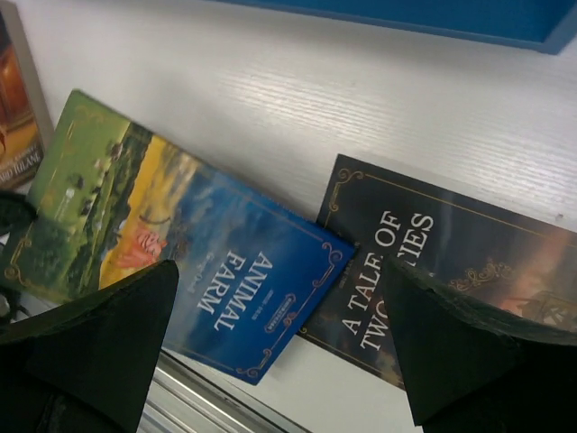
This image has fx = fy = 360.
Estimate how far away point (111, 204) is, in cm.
23.9
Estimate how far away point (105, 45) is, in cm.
35.2
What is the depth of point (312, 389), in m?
0.304
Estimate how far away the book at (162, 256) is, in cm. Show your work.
True size: about 21.1 cm
Edge pixels: (33, 184), (295, 331)
Apparent size = sqrt((295 - 33)^2 + (331 - 184)^2) = 300 px
Distance from the camera = focal length * true size / apparent size = 360 * 21.1 / 300 = 25.3 cm
